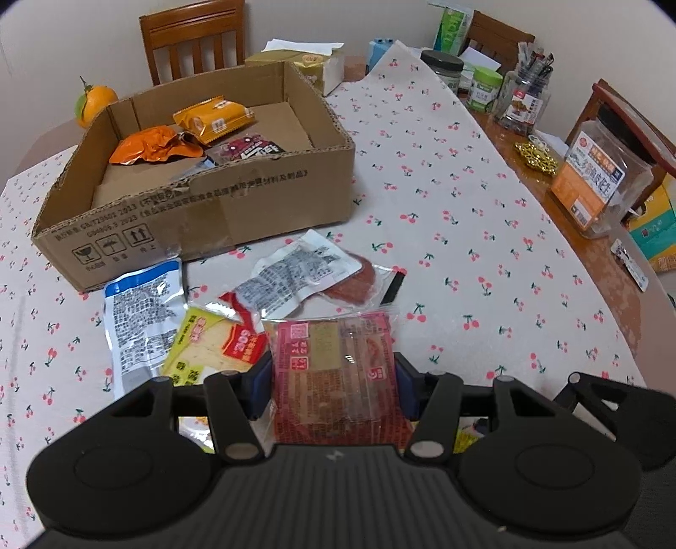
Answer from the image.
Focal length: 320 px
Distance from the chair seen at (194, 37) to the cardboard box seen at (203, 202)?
42.3 inches
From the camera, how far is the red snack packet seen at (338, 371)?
5.0 inches
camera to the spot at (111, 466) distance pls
1.8 inches
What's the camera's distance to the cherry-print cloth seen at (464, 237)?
10.4 inches
